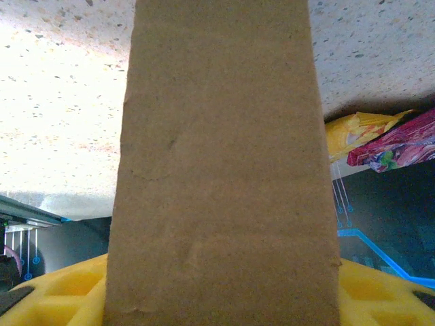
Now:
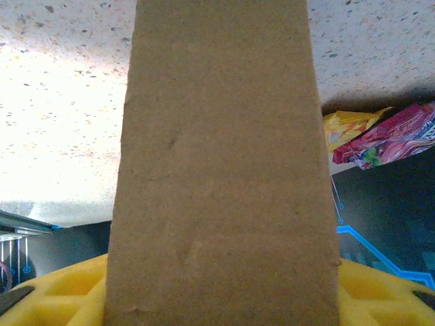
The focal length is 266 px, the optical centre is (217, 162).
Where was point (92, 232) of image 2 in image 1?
[102, 226]
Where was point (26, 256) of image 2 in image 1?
[36, 247]
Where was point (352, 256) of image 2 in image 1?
[360, 260]
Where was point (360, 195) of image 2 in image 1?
[370, 198]
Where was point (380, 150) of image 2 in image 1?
[397, 153]
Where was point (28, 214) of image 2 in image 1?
[40, 206]
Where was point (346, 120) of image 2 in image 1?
[366, 122]
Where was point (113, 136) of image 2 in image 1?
hidden
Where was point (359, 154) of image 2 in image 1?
[375, 157]
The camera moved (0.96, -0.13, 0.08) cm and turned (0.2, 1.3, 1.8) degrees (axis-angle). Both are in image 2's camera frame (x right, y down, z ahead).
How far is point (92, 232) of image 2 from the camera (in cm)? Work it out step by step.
Same point in image 1: (102, 226)
Lens distortion: small
With the camera's turn undone = (102, 226) rotated by (-0.2, -1.3, -1.8) degrees = (97, 231)
Shift in x = 97 - 92 = 5 px, too small to triangulate
Depth by eye ≈ 78.2 cm
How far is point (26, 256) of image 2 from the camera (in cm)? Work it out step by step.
Same point in image 1: (36, 247)
Lens distortion: small
With the camera's turn undone = (36, 247) rotated by (-0.2, -1.3, -1.8) degrees = (30, 255)
Shift in x = 30 - 26 = 4 px, too small to triangulate
Depth by eye ≈ 72.2 cm
